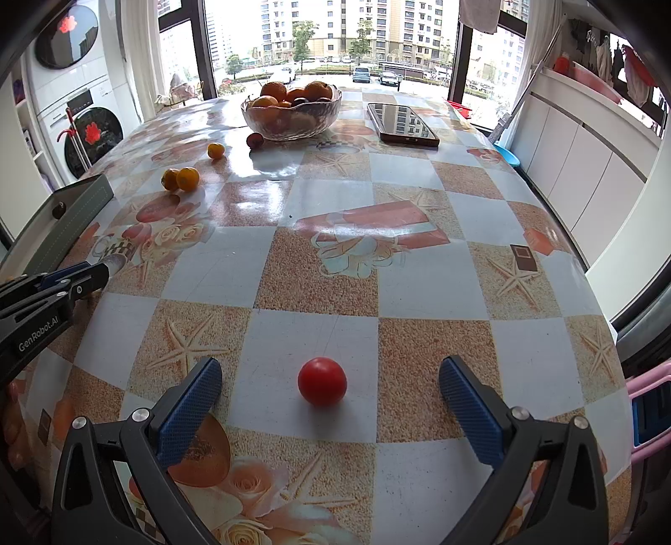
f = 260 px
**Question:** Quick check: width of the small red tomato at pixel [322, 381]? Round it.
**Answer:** approx. 2 cm

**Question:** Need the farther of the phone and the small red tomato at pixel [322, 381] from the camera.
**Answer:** the phone

